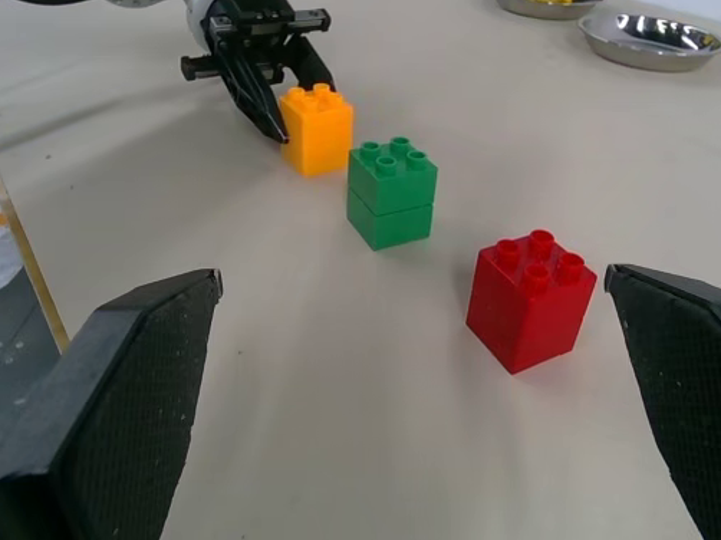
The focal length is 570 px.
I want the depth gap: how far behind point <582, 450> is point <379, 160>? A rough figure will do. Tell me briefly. The extra depth of point <379, 160> over point <582, 450> is 62 mm.
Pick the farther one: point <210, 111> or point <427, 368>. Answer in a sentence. Seen from the camera, of point <210, 111> and point <427, 368> the further one is point <210, 111>.
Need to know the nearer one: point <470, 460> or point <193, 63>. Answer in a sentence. When point <470, 460> and point <193, 63> are compared by distance to the camera, the closer is point <470, 460>.
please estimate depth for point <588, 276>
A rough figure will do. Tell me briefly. The scene depth at point <588, 276> is 199 mm.
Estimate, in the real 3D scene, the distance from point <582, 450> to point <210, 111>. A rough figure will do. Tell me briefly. The straight-line distance between point <582, 450> and point <210, 111> is 324 mm.
